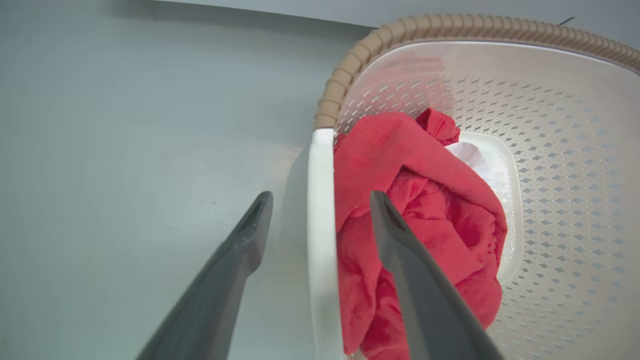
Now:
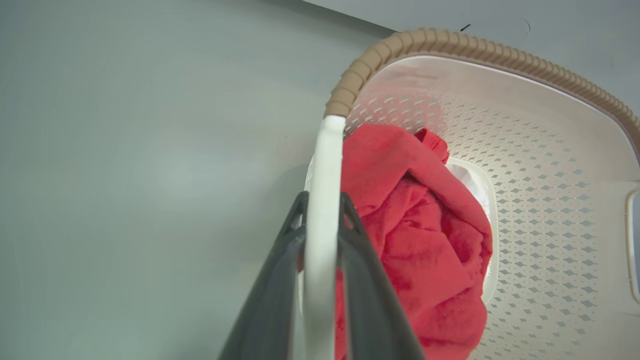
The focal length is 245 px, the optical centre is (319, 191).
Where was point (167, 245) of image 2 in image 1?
out of view
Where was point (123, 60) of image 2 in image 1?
[79, 173]
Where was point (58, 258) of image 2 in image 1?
out of view
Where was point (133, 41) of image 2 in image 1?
[87, 146]
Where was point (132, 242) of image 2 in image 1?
out of view
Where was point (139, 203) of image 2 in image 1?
[124, 344]
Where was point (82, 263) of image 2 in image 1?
out of view
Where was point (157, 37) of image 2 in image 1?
[114, 135]
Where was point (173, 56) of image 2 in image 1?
[137, 155]
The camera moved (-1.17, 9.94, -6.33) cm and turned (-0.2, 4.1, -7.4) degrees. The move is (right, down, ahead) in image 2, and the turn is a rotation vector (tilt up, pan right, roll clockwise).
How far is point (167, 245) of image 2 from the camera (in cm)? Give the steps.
Match in image 1: out of view, so can't triangulate
Depth by eye ≈ 26.1 cm
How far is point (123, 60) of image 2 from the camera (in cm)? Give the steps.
Match in image 1: (79, 173)
Lens distortion: too large to triangulate
Depth by eye ≈ 26.1 cm
